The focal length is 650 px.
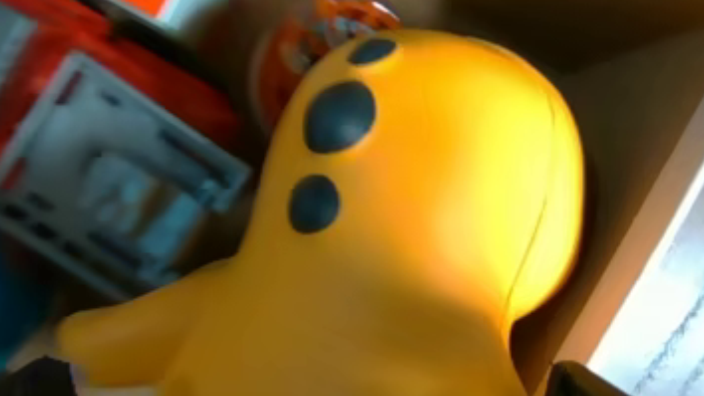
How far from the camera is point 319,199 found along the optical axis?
10.4 cm

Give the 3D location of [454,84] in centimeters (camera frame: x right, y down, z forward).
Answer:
(1.7, -1.9, 11.1)

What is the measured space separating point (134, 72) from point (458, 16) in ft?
0.352

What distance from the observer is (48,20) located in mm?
146

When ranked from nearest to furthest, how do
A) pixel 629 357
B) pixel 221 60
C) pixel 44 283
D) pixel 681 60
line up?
pixel 681 60
pixel 44 283
pixel 221 60
pixel 629 357

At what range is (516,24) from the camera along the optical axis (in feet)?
0.647

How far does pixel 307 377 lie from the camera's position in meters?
0.093

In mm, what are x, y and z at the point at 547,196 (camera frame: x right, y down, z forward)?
(34, -1, 117)

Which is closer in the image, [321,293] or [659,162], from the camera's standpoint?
[321,293]

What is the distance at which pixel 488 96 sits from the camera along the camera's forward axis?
112 mm

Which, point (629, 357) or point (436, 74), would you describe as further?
point (629, 357)

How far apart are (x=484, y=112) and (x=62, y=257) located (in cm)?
8.9

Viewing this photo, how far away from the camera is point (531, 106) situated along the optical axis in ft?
0.382

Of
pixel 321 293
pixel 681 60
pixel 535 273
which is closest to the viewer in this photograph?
pixel 321 293

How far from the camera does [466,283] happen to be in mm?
103

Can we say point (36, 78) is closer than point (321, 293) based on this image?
No

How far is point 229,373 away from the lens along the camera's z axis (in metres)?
0.097

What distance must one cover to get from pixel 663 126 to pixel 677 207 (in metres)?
0.020

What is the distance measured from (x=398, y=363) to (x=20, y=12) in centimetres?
11.6

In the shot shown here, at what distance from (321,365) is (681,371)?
0.177 meters

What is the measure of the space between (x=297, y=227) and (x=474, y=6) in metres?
0.124

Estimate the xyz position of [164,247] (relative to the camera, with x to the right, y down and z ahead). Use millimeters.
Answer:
(-38, 10, 129)

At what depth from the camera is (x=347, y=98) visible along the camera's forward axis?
0.356 feet
